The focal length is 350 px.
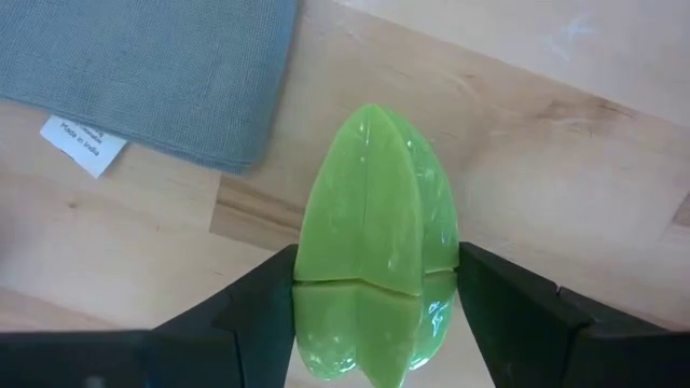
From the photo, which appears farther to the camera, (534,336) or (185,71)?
(185,71)

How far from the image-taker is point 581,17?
0.104m

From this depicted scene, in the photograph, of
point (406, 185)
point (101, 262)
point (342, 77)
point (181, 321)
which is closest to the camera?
point (181, 321)

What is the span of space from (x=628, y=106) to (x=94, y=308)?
209 mm

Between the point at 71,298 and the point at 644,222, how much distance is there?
0.219m

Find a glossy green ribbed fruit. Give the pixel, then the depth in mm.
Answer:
[375,253], 91 mm

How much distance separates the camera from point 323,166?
0.099m

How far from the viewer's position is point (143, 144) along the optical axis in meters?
0.106

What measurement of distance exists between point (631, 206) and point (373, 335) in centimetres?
10.1

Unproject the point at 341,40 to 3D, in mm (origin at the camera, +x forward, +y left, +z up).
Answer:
(108, 2, 48)

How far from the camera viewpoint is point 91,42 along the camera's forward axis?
0.097 meters

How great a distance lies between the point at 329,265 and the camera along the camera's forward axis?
9.2cm

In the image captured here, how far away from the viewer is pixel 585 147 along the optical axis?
0.377 ft

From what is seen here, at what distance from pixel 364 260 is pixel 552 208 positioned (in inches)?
2.92

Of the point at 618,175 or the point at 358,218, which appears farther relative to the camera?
the point at 618,175

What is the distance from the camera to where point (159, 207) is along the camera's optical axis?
0.126 metres

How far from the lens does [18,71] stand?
9.7 cm

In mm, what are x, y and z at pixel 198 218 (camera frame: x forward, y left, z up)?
(127, 54, -8)
